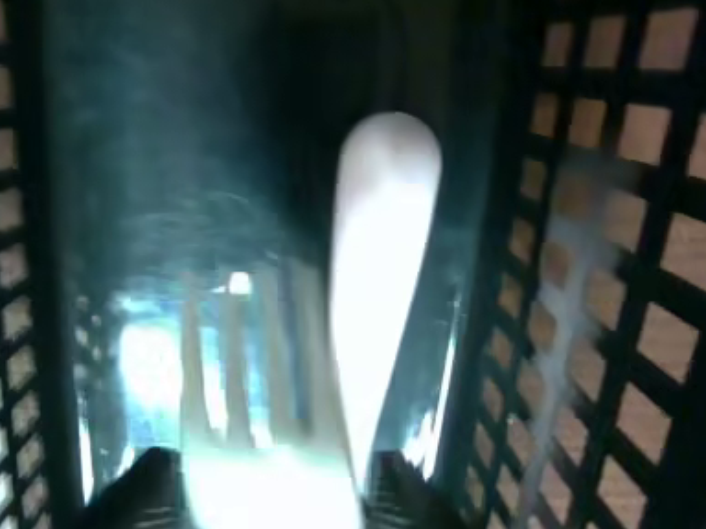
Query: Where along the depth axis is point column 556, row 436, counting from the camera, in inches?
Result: 4 inches.
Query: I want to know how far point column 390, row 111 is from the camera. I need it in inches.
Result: 5 inches.
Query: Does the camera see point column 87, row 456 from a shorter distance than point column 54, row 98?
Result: No.
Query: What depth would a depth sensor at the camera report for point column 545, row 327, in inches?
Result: 5 inches.
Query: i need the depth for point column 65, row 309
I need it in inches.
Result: 6 inches.
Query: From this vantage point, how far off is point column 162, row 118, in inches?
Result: 5 inches.
